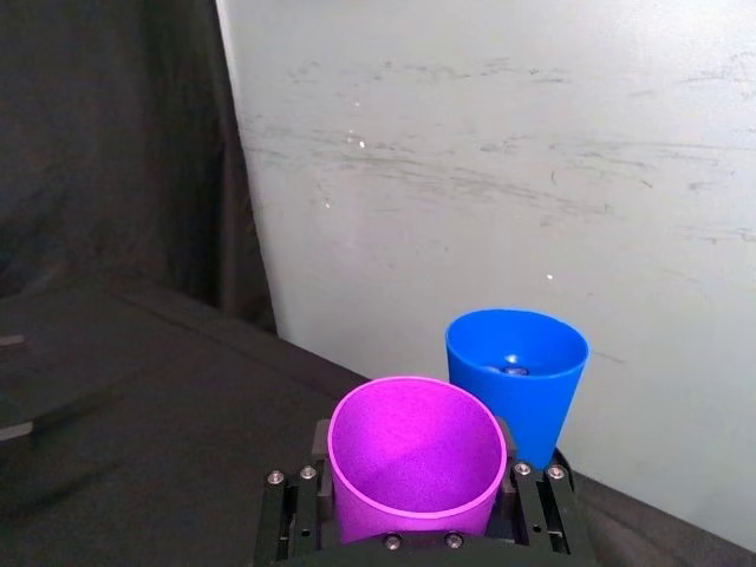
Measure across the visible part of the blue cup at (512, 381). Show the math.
True span: about 5.5 cm
Edges: (447, 357), (571, 403)
Apparent span = sqrt((571 - 447)^2 + (403 - 357)^2) = 132 px
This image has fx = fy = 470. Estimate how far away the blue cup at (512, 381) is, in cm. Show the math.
Depth = focal length * true span / apparent span = 470 * 5.5 / 132 = 19.6 cm
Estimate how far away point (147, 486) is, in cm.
35.6
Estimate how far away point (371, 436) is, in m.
0.17
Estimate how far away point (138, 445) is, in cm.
39.4
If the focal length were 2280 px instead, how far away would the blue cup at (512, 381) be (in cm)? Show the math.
Depth = focal length * true span / apparent span = 2280 * 5.5 / 132 = 95.0 cm
